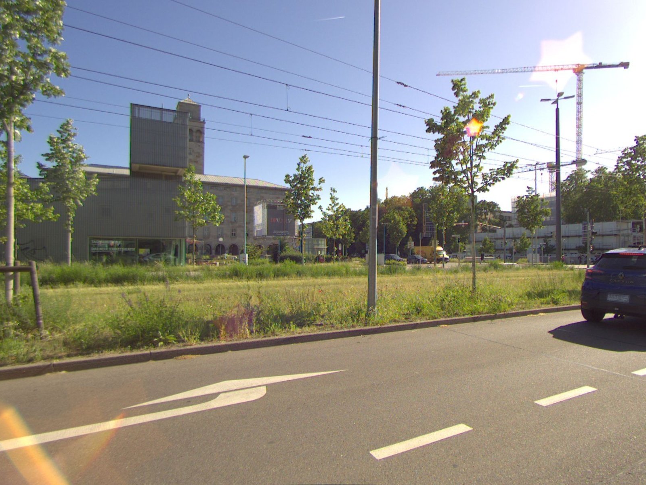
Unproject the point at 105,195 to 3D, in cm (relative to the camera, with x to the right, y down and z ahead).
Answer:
(-1776, -372, 3311)

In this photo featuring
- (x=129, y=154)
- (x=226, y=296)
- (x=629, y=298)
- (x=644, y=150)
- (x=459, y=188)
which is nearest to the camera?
(x=629, y=298)

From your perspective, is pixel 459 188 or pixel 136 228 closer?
pixel 459 188

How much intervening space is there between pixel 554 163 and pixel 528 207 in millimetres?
6393

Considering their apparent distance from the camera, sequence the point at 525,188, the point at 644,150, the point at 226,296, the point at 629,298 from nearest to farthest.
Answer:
1. the point at 629,298
2. the point at 226,296
3. the point at 644,150
4. the point at 525,188

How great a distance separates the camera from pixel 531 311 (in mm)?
8811

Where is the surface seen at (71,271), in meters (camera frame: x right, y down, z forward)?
(-8.50, 0.95, 13.69)

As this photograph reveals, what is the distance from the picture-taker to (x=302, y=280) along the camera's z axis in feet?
46.6

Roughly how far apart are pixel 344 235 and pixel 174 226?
33.9m

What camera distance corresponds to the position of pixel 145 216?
34.4m

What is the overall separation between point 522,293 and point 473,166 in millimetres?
3585

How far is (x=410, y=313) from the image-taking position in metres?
7.78

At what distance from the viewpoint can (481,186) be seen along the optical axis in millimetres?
10652

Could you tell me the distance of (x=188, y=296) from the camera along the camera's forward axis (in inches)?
396

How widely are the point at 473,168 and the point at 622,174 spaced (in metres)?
9.62

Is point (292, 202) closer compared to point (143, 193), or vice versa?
point (292, 202)

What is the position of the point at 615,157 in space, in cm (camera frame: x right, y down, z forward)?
(1214, -340, 1614)

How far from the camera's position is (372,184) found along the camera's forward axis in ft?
25.5

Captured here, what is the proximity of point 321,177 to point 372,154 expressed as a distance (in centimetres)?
1274

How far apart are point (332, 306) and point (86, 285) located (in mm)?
8524

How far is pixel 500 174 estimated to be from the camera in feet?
35.3

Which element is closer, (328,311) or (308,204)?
(328,311)

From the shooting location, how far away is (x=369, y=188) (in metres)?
7.78
